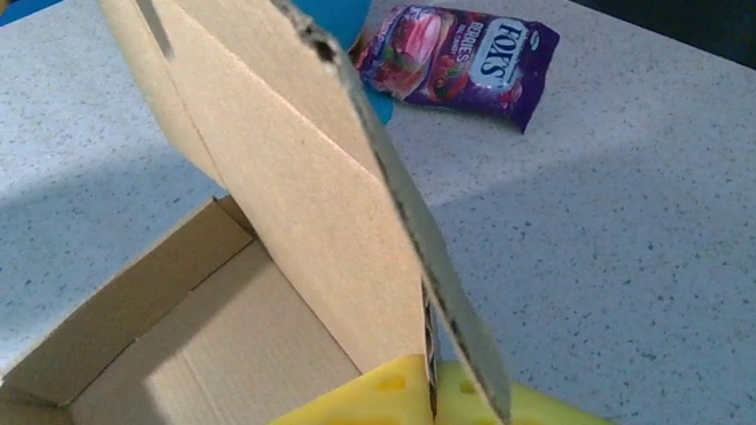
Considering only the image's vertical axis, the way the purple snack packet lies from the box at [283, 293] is up.
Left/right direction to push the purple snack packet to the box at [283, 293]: left.
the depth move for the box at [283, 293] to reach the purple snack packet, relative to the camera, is farther
